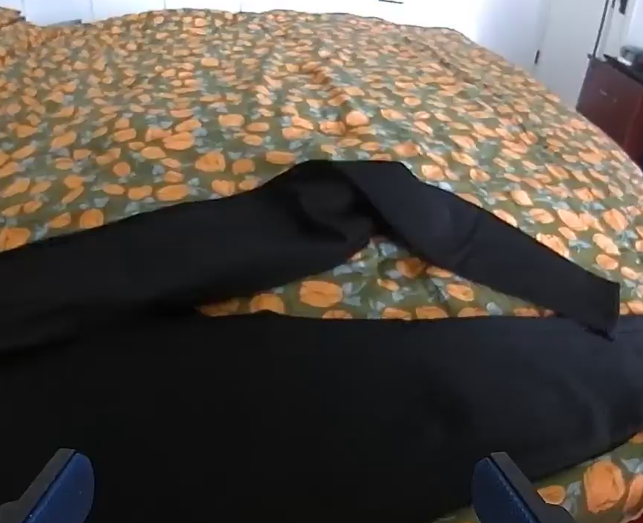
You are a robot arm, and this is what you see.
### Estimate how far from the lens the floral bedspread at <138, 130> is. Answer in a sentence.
The range from the camera to the floral bedspread at <138, 130> is 0.720 m.

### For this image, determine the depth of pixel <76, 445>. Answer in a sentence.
The z-distance from the camera to pixel <76, 445> is 0.294 m.

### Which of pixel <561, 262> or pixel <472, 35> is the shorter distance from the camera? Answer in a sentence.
Of the two, pixel <561, 262> and pixel <472, 35>, the one nearest the camera is pixel <561, 262>.

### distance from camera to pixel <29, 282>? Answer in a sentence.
Pixel <29, 282> has a depth from the camera of 0.420 m.

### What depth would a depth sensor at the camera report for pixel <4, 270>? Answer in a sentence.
From where the picture was taken, pixel <4, 270> is about 0.437 m away.

